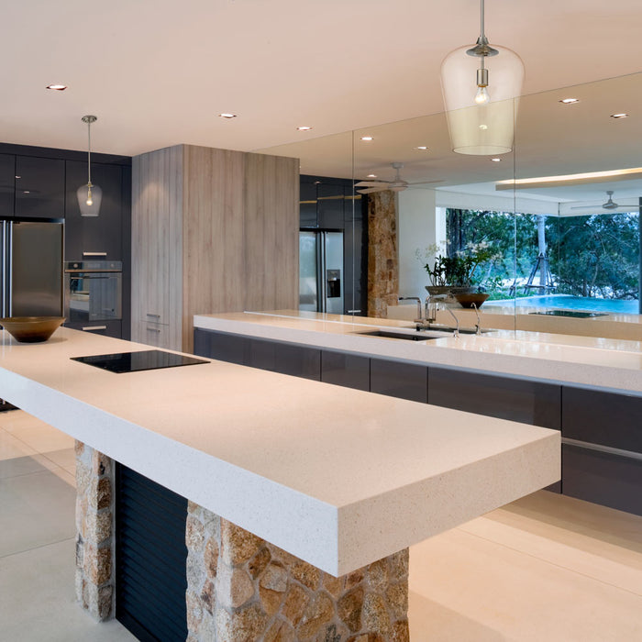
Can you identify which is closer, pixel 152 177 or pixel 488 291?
pixel 488 291

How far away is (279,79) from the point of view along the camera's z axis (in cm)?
355

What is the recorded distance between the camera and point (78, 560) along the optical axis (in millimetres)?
2557

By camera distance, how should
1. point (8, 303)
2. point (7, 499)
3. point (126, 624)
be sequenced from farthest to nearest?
point (8, 303) → point (7, 499) → point (126, 624)

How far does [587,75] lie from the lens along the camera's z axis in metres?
3.41

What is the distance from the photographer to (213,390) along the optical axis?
2.36 metres

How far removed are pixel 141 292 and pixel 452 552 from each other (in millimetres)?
3979

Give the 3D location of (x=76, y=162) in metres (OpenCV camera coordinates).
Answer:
(-2.16, -1.40, 5.86)

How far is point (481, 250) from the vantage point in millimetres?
3912

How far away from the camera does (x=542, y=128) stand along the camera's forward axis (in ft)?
11.9

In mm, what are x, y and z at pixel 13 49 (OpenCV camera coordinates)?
(-1442, -1275, 3109)

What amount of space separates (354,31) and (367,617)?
7.45 ft

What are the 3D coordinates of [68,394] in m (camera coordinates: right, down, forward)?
(-0.85, 0.25, 2.22)

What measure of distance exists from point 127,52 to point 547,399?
100 inches

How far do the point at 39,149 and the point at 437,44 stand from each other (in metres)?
3.95

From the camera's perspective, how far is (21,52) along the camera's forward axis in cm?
316

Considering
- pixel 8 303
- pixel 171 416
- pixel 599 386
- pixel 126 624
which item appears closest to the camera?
pixel 171 416

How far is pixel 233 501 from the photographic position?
148 centimetres

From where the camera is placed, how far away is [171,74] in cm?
347

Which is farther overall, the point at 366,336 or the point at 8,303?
the point at 8,303

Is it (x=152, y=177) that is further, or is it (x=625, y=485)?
(x=152, y=177)

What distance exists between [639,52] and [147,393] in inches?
104

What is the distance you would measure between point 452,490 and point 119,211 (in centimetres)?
534
